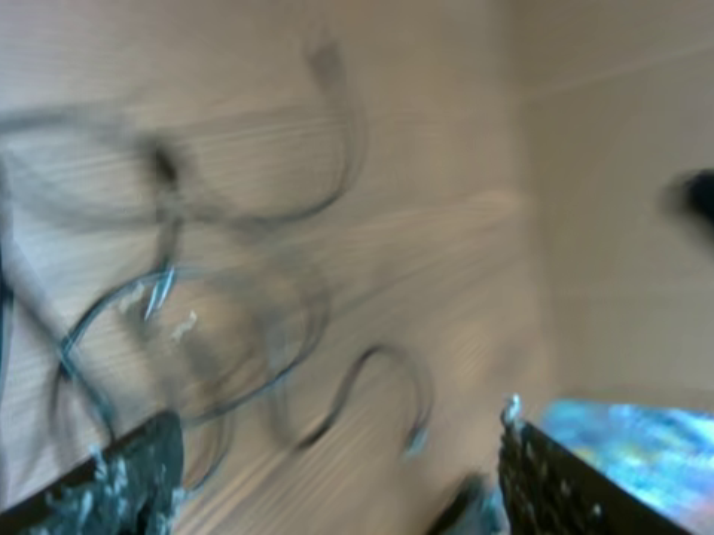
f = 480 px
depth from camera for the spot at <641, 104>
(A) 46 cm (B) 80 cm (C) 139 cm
(B)
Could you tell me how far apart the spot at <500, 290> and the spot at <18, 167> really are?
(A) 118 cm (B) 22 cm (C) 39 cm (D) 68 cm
(D)
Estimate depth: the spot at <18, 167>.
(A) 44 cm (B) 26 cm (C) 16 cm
(B)
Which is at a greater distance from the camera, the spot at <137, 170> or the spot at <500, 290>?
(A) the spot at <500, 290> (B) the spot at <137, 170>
(A)
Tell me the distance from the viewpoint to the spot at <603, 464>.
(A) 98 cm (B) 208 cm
(A)
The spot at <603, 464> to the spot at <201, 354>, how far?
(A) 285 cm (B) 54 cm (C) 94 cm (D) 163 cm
(C)
